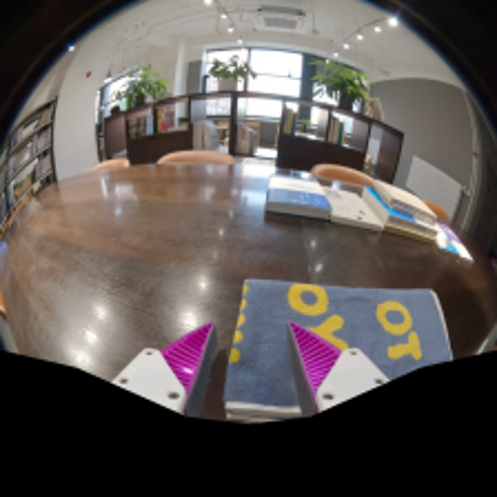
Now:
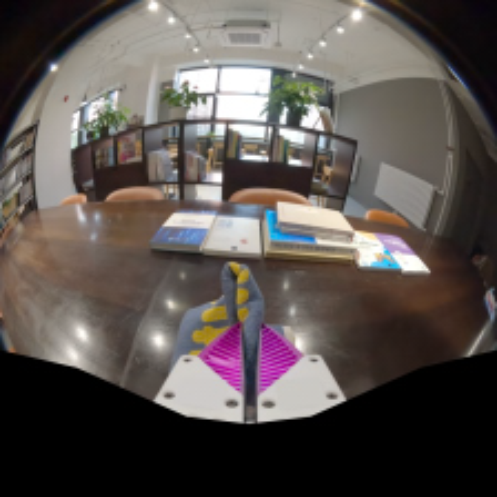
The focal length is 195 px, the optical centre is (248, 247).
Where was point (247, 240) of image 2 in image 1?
[364, 212]
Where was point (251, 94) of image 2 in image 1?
[284, 76]
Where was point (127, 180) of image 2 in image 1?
[168, 150]
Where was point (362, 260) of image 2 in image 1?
[438, 242]
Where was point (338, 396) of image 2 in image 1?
on the gripper
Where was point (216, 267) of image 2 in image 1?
[351, 235]
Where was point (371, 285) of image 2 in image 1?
[448, 263]
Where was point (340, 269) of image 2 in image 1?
[430, 248]
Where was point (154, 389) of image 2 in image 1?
hidden
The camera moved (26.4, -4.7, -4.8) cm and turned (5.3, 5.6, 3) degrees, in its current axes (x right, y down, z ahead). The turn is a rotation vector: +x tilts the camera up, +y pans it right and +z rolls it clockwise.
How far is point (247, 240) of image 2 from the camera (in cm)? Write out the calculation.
Match in image 1: (364, 212)
Lens distortion: too large to triangulate
Estimated depth ≈ 53.6 cm
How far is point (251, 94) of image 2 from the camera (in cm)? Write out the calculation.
Match in image 1: (284, 76)
Lens distortion: too large to triangulate
Estimated depth ≈ 426.3 cm
